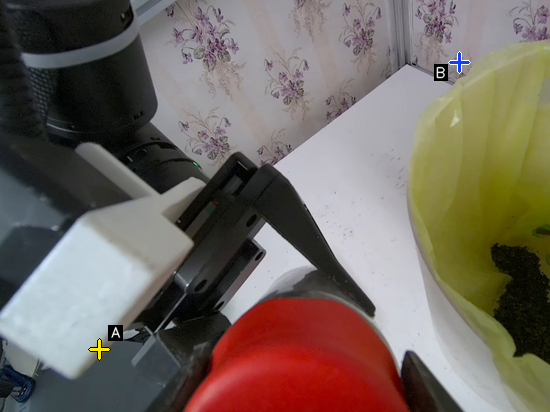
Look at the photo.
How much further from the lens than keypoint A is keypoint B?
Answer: 51.9 centimetres.
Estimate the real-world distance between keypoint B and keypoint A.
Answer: 77.7 centimetres.
